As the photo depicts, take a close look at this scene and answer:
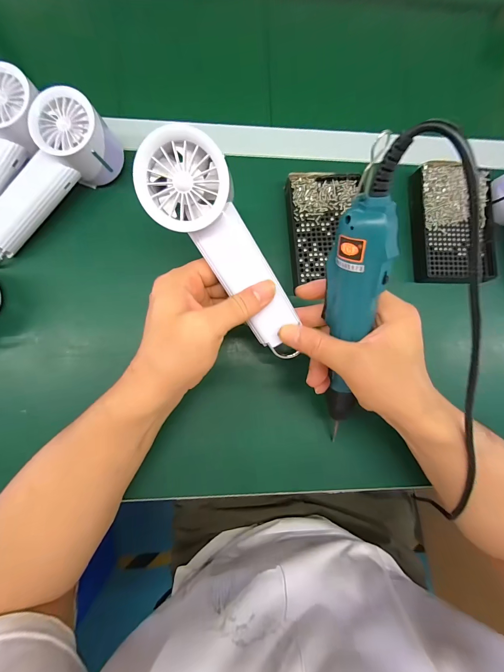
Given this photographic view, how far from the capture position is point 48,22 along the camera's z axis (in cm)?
80.3

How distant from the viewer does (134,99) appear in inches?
40.58

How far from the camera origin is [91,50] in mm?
897

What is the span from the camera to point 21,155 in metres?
0.300

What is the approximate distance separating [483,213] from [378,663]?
46.7cm

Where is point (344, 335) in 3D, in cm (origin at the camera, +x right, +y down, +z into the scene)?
(7.3, -0.1, 23.0)

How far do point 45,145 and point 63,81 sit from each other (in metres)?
0.951

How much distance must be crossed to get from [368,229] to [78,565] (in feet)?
1.193

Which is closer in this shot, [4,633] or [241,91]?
[4,633]

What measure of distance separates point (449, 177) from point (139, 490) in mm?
494

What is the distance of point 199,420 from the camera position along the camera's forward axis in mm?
347

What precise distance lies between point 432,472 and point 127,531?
1067 mm

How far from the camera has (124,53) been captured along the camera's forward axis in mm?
941

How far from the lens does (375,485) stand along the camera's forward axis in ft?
1.072

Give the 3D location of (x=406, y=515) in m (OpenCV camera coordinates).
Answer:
(0.252, 0.293, 0.473)

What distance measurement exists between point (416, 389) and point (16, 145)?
1.433 ft

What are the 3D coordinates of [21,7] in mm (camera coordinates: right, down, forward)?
(-595, -851, 752)

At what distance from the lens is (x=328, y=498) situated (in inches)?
17.40

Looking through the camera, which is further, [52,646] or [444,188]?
[444,188]

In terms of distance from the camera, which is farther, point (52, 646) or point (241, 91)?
point (241, 91)

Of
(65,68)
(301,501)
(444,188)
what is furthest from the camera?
(65,68)

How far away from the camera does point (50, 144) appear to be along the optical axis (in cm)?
27.8

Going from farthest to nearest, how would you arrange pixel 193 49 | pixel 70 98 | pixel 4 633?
pixel 193 49, pixel 70 98, pixel 4 633
